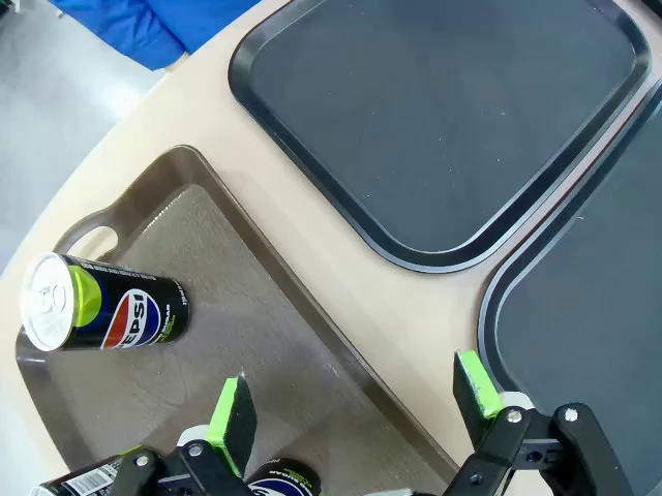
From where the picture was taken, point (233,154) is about 28 centimeters away.
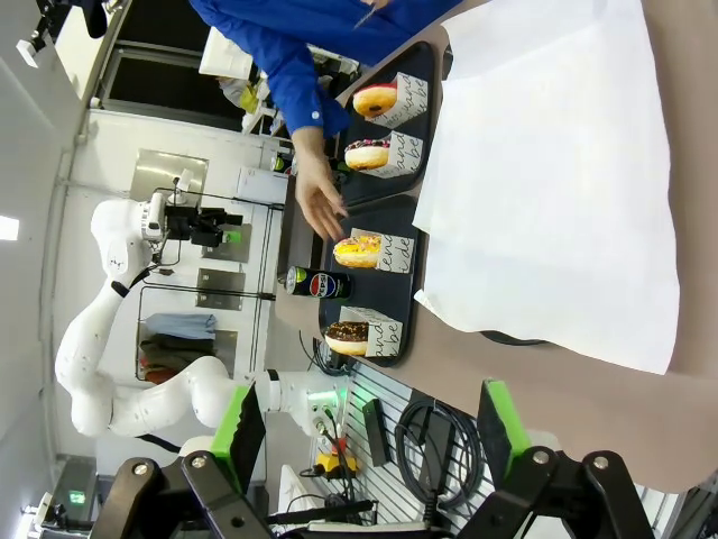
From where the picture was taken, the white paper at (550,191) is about 35 centimeters away.
